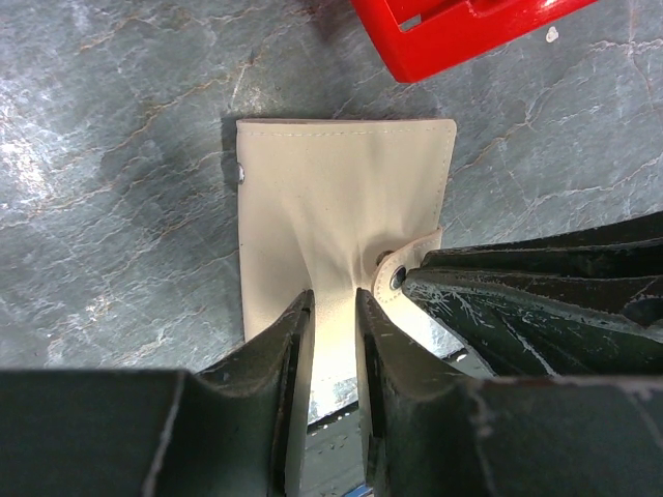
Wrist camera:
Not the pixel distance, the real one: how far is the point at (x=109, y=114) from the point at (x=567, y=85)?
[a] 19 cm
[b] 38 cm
a
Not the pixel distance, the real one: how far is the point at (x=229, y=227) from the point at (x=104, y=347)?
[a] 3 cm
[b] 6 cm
b
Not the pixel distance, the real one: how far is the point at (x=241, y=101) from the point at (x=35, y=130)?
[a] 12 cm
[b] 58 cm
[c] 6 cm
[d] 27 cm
c
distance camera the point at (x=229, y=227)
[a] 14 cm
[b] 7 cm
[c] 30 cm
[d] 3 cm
a
